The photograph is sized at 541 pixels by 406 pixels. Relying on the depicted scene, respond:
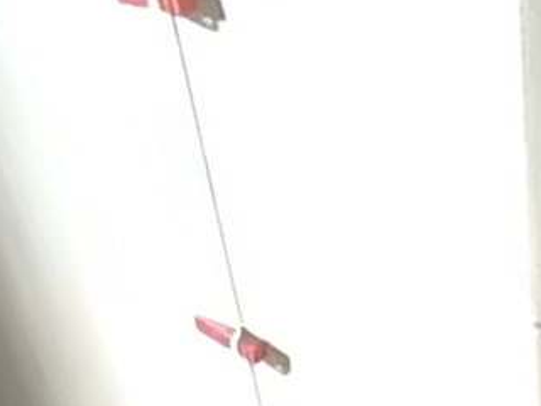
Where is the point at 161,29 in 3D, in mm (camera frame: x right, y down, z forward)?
(-75, -121, 876)

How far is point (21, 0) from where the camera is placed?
37.72 inches

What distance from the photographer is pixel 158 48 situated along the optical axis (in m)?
0.900

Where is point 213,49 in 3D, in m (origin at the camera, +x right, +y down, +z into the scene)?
(-0.038, -0.106, 0.856)

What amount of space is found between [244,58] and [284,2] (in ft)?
0.216

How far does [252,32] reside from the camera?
829mm

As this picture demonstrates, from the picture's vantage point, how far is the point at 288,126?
2.883ft

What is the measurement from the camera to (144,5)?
2.837 feet

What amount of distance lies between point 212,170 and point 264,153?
0.161ft

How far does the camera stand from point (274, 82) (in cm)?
85.2

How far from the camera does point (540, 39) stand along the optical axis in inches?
12.83

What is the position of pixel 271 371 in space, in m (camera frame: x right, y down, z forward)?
(0.001, 0.144, 1.032)

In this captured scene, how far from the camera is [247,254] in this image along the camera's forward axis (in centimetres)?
97.1

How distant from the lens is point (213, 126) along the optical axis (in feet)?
2.968
